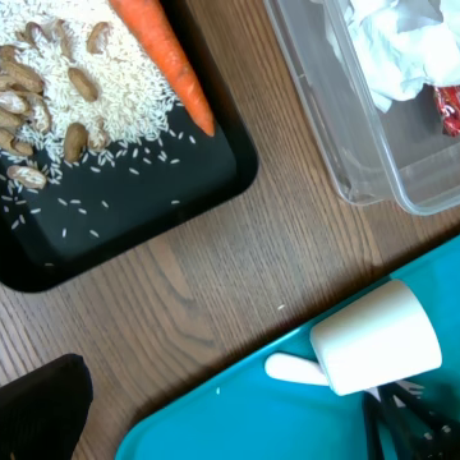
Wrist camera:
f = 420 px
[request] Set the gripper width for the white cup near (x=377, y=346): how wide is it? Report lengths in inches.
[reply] 3.6
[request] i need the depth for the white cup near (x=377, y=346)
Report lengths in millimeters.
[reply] 318
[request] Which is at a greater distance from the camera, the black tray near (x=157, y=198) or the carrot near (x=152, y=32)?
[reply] black tray
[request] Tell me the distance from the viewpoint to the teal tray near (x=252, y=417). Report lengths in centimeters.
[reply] 35.7
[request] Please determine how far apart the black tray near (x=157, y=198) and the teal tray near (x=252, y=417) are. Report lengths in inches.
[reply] 7.9
